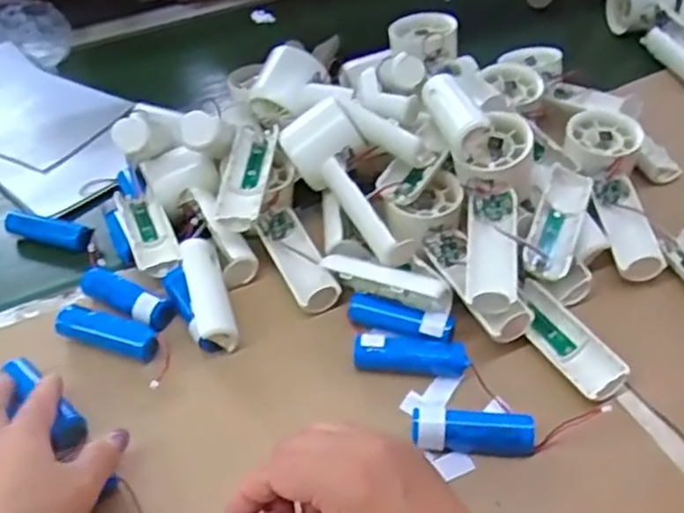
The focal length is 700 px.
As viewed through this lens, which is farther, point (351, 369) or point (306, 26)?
point (306, 26)

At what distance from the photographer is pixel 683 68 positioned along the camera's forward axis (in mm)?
679

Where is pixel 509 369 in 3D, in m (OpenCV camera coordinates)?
(0.112, 0.076, 0.469)

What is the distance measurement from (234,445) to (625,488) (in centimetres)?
23.1

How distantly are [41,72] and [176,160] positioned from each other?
1.056 feet

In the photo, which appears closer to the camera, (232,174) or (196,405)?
(196,405)

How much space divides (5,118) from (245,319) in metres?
0.44

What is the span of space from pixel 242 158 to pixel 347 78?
0.589 feet

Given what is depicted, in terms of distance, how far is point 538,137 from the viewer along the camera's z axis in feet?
1.87

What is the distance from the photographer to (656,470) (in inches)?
16.12

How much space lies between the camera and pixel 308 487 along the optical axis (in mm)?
310

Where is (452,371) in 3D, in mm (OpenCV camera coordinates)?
(72, 75, 458)

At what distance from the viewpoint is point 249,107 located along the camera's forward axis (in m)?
0.60

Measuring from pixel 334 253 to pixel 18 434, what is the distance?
0.801ft

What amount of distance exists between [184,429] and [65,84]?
1.658ft

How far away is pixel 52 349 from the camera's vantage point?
1.623 feet

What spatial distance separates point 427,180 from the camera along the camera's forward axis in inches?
19.66

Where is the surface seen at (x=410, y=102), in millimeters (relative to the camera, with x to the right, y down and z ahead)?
(53, -120, 549)

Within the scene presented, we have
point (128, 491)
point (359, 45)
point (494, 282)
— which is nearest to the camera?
point (128, 491)

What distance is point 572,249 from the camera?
0.50 meters

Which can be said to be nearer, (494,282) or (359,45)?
(494,282)

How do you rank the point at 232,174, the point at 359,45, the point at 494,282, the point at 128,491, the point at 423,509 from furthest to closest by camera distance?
the point at 359,45 → the point at 232,174 → the point at 494,282 → the point at 128,491 → the point at 423,509

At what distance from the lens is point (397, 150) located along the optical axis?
499 mm
